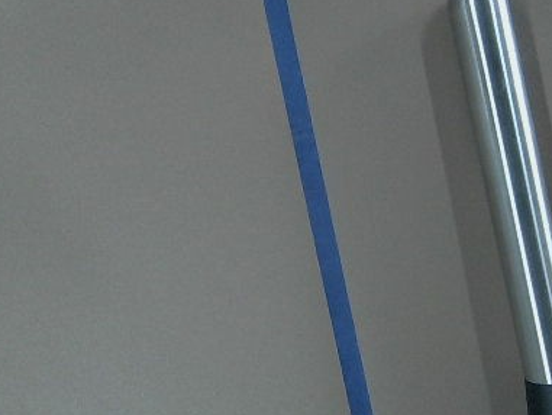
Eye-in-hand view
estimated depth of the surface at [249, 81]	295 millimetres
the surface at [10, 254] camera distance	309 millimetres
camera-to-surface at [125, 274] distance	306 millimetres
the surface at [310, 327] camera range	302 millimetres
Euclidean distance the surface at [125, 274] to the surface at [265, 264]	63 millimetres
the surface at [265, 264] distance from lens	301 millimetres
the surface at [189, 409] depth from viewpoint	309 millimetres
